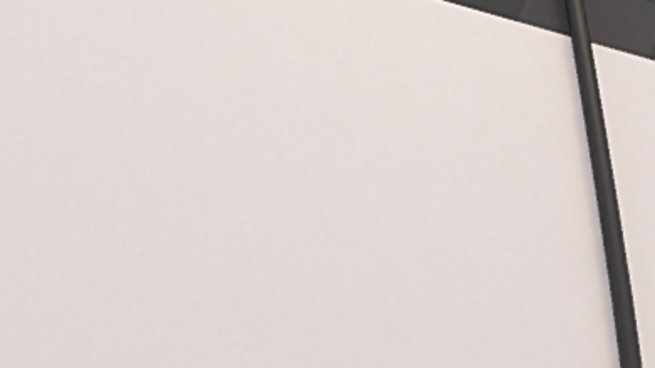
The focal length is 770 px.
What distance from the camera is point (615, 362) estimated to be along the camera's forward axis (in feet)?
0.639

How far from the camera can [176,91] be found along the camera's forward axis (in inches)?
8.56

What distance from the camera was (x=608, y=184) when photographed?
7.91 inches

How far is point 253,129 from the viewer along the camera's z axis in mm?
214

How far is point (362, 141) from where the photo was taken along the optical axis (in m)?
0.212

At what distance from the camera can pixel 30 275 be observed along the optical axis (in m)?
0.205

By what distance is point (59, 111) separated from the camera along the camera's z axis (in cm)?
21.7

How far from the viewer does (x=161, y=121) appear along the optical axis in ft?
0.706
